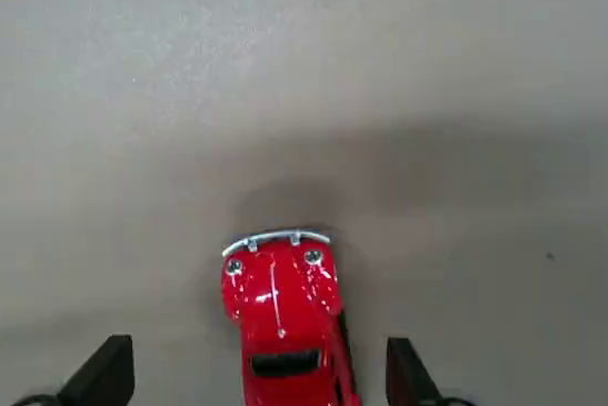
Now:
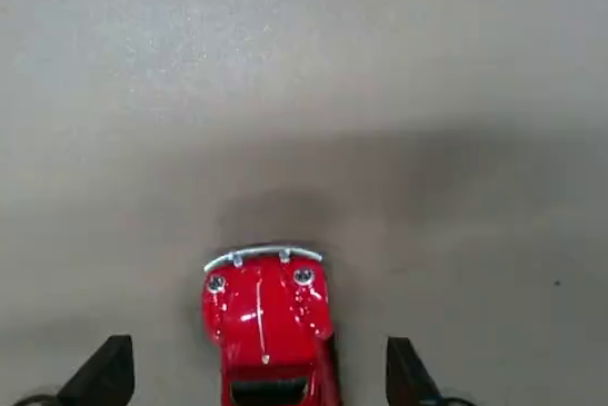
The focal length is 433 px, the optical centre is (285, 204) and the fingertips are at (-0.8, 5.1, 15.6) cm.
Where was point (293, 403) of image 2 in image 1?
[309, 373]
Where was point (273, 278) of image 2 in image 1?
[286, 260]
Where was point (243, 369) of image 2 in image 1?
[262, 344]
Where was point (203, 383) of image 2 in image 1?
[225, 362]
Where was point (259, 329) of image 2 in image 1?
[275, 308]
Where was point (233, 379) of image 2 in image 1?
[253, 353]
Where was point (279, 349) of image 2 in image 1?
[293, 325]
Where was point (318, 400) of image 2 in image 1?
[331, 371]
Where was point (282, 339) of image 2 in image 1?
[296, 316]
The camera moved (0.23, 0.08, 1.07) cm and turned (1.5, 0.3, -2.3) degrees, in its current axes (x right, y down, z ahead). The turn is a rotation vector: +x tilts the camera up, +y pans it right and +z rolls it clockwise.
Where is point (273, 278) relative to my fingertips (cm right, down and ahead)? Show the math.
In image 1: (286, 260)
Lens distortion: small
With the camera's turn undone = (286, 260) rotated by (-1.5, -0.3, 2.3) degrees = (281, 272)
Disparity in x = 281 - 273 = 8 px, too small to triangulate
Depth ~ 14.7 cm
Right of the camera = (x - centre x) * depth / focal length = (273 - 285) * 14.7 / 433 = -0.4 cm
Down from the camera = (y - centre y) * depth / focal length = (278 - 204) * 14.7 / 433 = 2.5 cm
From the fingertips = (right, down, depth) - fingertips = (-0.4, 2.5, 14.7) - (-0.8, 5.1, 15.6) = (0.4, -2.6, -0.9) cm
Between the fingers? no
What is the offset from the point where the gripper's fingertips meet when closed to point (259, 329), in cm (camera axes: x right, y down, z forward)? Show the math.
In image 1: (275, 308)
Lens distortion: small
With the camera's turn undone = (275, 308) rotated by (-1.5, -0.3, 2.3) degrees = (268, 320)
Disparity in x = 268 - 259 = 9 px, too small to triangulate
Depth ~ 14.5 cm
Right of the camera = (x - centre x) * depth / focal length = (259 - 285) * 14.5 / 433 = -0.9 cm
Down from the camera = (y - centre y) * depth / focal length = (329 - 204) * 14.5 / 433 = 4.2 cm
From the fingertips = (right, down, depth) - fingertips = (-0.9, 4.2, 14.5) - (-0.8, 5.1, 15.6) = (-0.1, -0.9, -1.1) cm
Between the fingers? yes
